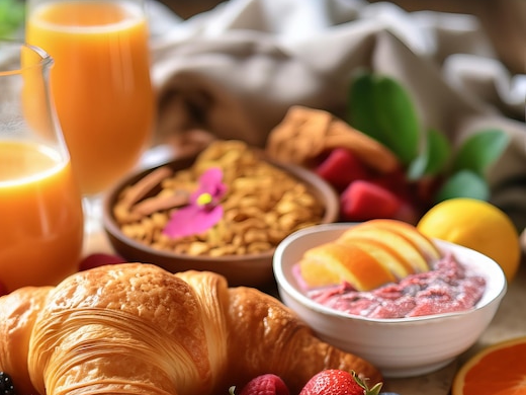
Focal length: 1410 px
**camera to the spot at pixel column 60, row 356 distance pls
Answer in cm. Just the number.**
57.9

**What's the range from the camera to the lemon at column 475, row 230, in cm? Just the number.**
70.9

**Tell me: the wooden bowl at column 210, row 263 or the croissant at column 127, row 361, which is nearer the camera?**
croissant

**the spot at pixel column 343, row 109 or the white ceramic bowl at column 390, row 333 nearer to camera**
white ceramic bowl at column 390, row 333

